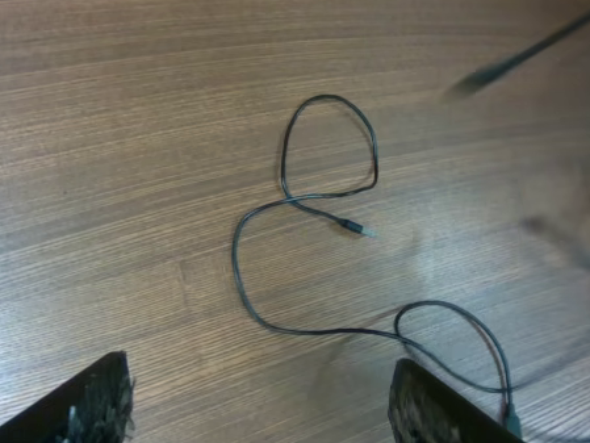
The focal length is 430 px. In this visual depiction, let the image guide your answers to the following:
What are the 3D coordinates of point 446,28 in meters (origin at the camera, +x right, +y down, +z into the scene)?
(0.172, -0.221, 0.500)

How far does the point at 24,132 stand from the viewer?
0.321 metres

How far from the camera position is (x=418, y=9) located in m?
0.491

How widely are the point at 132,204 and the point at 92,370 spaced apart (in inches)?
11.01

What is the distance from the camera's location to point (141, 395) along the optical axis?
0.312m

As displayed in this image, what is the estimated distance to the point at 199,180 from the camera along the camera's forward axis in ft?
1.188

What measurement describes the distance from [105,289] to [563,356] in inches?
17.92

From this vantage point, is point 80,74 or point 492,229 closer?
point 80,74

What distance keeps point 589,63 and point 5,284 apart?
0.698 metres

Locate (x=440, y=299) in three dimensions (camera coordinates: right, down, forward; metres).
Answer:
(0.140, 0.075, 0.421)

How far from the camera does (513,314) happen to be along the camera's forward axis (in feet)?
1.468

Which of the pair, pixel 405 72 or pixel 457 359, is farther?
pixel 405 72

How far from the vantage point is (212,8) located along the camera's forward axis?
0.401m

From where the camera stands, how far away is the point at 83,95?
343 mm

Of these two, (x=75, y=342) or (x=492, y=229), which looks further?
(x=492, y=229)

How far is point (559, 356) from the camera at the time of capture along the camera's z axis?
0.457 meters

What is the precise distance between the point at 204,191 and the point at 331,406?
0.213 metres

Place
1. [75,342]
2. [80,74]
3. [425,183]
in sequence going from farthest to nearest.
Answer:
1. [425,183]
2. [80,74]
3. [75,342]

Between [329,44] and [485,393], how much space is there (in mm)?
376

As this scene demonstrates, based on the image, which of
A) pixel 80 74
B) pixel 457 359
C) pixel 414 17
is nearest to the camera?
pixel 80 74

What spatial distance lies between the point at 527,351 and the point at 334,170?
270mm

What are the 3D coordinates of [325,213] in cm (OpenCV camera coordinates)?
(2.7, -0.7, 39.7)

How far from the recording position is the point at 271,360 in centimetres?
35.2
